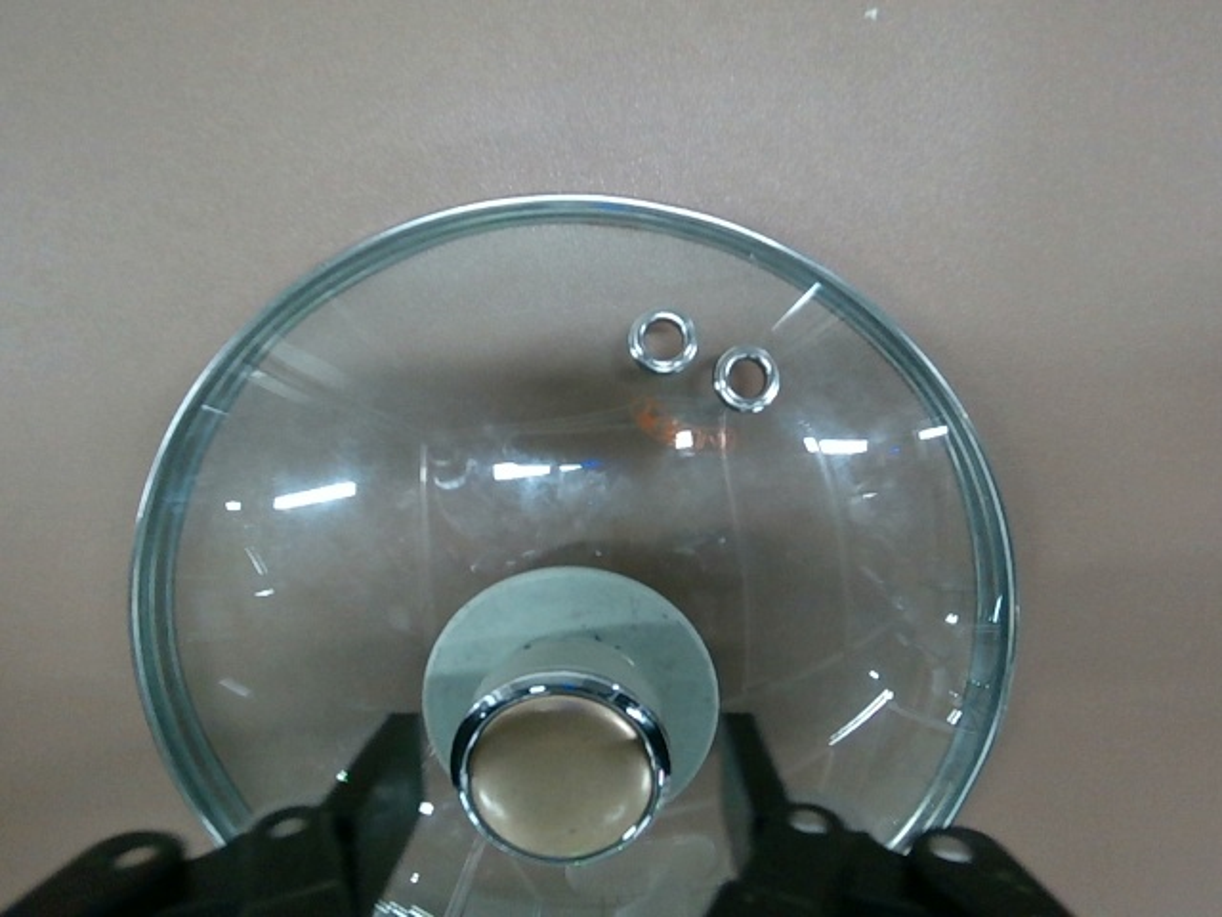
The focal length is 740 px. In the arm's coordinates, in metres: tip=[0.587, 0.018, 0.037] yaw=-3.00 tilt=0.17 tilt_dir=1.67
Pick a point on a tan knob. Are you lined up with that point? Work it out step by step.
Tan knob: at (562, 774)
Going straight down, the gripper lands at: (570, 746)
Gap right in the image ≈ 0.000 m
Gap up in the image ≈ 0.007 m (measured parallel to the ground, though from here the point appears below the landing spot)
Image right, in the arm's axes = (cos(yaw), sin(yaw)) = (cos(-3.00), sin(-3.00)) = (-0.990, -0.141)
Image up, in the arm's axes = (-sin(yaw), cos(yaw)) = (0.141, -0.990)
Move = gap right × image right + gap up × image up = 0.000 × (-0.990, -0.141) + 0.007 × (0.141, -0.990) = (0.001, -0.007) m
Target = tip + move = (0.587, 0.018) + (0.001, -0.007) = (0.588, 0.011) m
Distance to move = √(0.001² + (-0.007)²) = 0.007 m
Lined up (within 0.02 m)? 0.007 < 0.02, so yes
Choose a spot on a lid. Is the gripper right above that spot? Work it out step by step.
Lid: at (575, 440)
Going straight down, the gripper lands at: (570, 746)
Gap right in the image ≈ 0.001 m
Gap up in the image ≈ 0.058 m
Image right, in the arm's axes = (cos(yaw), sin(yaw)) = (cos(-3.00), sin(-3.00)) = (-0.990, -0.141)
Image up, in the arm's axes = (-sin(yaw), cos(yaw)) = (0.141, -0.990)
Move = gap right × image right + gap up × image up = 0.001 × (-0.990, -0.141) + 0.058 × (0.141, -0.990) = (0.007, -0.058) m
Target = tip + move = (0.587, 0.018) + (0.007, -0.058) = (0.594, -0.040) m
Distance to move = √(0.007² + (-0.058)²) = 0.058 m
Lined up (within 0.02 m)? 0.058 ≥ 0.02, so no
